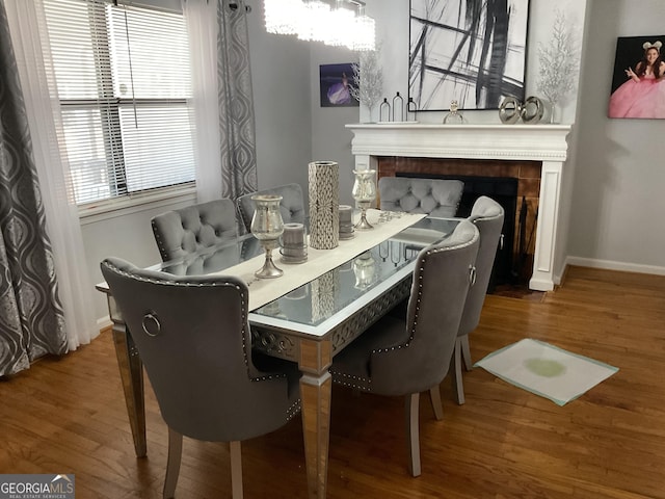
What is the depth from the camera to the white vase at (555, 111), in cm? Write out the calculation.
Edge pixels: (555, 103), (555, 123)
Actual span parallel to the image plane ≈ 14.9 cm
Span in the image = 123 - 103 = 20 px
Focal length ≈ 550 px
Depth = focal length × actual span / span in the image = 550 × 14.9 / 20 = 409.8 cm
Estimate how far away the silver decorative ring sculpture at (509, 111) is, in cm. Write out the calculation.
Edge pixels: (509, 96), (509, 122)
Actual span parallel to the image plane ≈ 19.2 cm
Span in the image = 122 - 96 = 26 px
Depth = focal length × actual span / span in the image = 550 × 19.2 / 26 = 406.2 cm
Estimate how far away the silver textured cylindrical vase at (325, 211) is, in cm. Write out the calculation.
Edge pixels: (323, 161), (324, 249)
Actual span parallel to the image plane ≈ 39.6 cm
Span in the image = √((324 - 323)² + (249 - 161)²) = 88 px
Depth = focal length × actual span / span in the image = 550 × 39.6 / 88 = 247.5 cm
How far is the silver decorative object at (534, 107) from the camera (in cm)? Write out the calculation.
Edge pixels: (532, 96), (532, 122)
Actual span parallel to the image plane ≈ 18.9 cm
Span in the image = 122 - 96 = 26 px
Depth = focal length × actual span / span in the image = 550 × 18.9 / 26 = 399.8 cm
